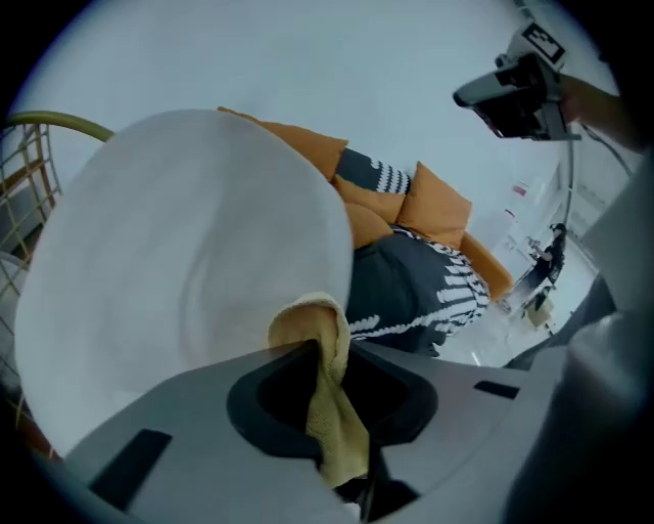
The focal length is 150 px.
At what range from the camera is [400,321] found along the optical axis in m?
0.41

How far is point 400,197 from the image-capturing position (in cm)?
69.9

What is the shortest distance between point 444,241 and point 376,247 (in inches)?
23.62

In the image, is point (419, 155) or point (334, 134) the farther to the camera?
point (419, 155)

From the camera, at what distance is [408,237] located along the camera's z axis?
733 millimetres

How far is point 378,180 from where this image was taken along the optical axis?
71.1cm

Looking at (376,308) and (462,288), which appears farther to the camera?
(462,288)

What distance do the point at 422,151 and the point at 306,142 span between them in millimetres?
701

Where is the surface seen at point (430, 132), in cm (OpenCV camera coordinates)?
(58.8, -73.3, 62.7)

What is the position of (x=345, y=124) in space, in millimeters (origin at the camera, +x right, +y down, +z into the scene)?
(87, -646, 585)

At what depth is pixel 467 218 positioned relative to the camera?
804 millimetres

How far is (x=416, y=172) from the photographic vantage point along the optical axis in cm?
70.7

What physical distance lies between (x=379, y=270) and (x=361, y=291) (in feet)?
0.38

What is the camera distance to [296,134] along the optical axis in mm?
465

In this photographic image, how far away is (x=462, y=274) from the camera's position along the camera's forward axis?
655 mm

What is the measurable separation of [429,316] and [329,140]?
2.419 feet
